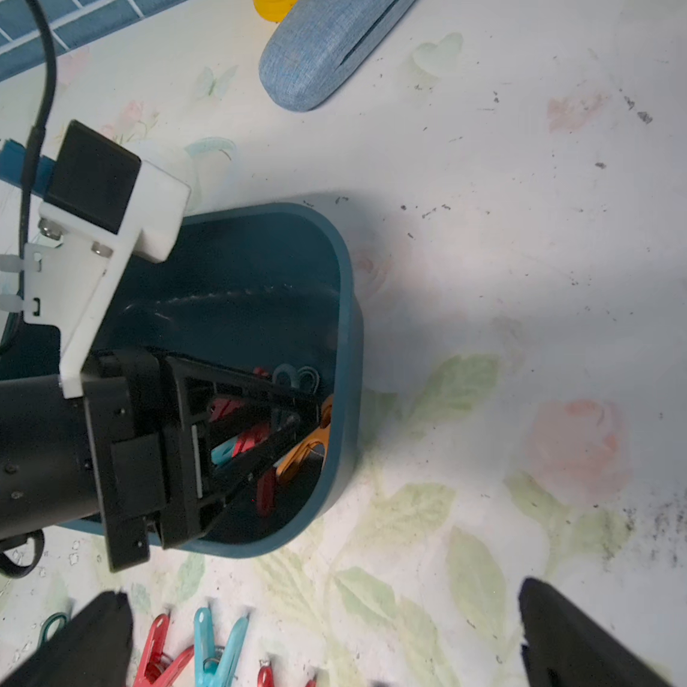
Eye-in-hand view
1. Rotating the image by a full turn, which half holds the red clothespin near (154, 680), right or left?
Left.
2. In standard image coordinates, is the x value of the red clothespin near (154, 680) less than half the image width?
Yes.
